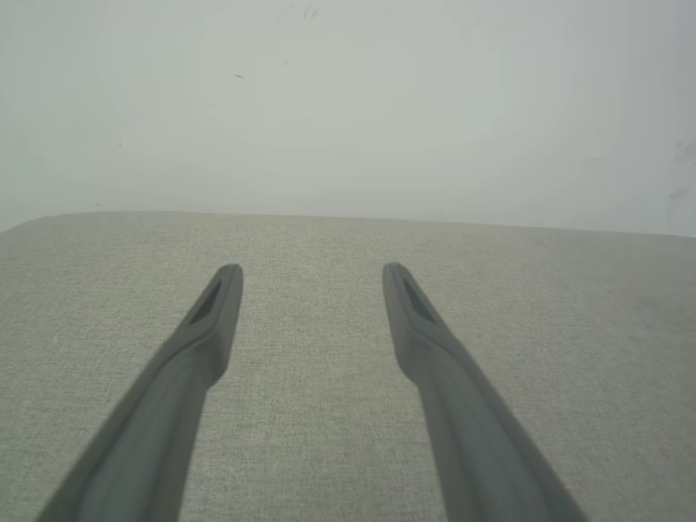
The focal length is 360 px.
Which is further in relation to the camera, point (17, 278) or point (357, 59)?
point (357, 59)

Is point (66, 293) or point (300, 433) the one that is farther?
point (66, 293)

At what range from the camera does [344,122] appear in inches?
22.98

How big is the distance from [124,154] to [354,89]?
409 mm

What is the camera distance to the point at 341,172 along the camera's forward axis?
2.060 feet

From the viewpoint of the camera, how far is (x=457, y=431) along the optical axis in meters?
0.065

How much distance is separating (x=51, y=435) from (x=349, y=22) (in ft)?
1.909

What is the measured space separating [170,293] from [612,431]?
34.9 centimetres

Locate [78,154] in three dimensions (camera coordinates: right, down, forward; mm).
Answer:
(-468, -186, 572)

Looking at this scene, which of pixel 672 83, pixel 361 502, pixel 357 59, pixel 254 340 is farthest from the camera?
pixel 672 83

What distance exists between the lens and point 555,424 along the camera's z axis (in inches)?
9.45

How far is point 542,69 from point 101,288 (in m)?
0.687

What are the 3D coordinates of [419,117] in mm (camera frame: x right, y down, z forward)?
(119, -241, 591)

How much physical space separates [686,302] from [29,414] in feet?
1.875

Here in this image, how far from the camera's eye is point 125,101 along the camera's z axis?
0.536 metres

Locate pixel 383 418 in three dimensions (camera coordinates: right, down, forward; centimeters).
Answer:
(2.3, 10.0, 23.0)

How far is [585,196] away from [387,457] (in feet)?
2.292

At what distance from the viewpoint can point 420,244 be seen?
43.0 centimetres

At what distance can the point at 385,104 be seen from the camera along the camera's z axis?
0.575 m

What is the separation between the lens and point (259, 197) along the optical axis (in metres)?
0.640

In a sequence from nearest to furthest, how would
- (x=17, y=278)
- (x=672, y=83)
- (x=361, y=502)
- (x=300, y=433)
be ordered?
(x=361, y=502), (x=300, y=433), (x=17, y=278), (x=672, y=83)

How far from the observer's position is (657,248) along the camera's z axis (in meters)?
0.489

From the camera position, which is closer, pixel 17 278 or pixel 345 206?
pixel 17 278
